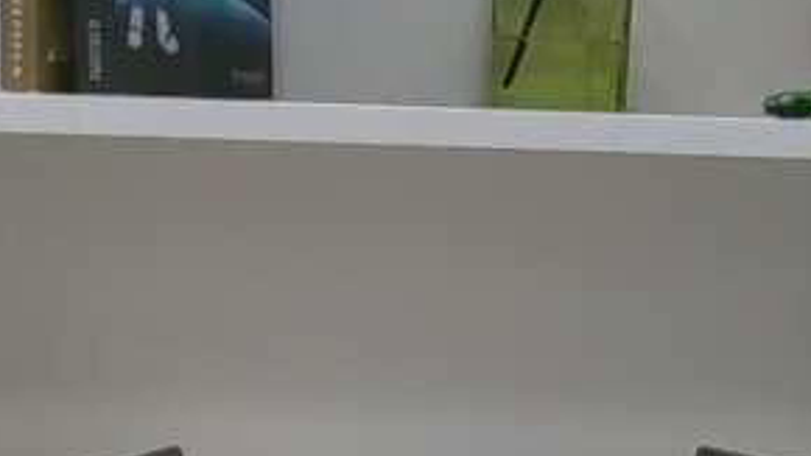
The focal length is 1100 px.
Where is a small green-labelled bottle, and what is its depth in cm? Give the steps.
Position in the image: (557, 12)
Edges: (493, 16), (630, 21)
Size in the image = sqrt((630 - 493)**2 + (21 - 16)**2) = 137 px
Actual size ~ 8.8 cm
Depth = focal length * actual size / size in the image = 1100 * 8.8 / 137 = 70.7 cm
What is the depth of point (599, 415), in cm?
77.2
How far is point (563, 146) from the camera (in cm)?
51.4
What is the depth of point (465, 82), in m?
0.746
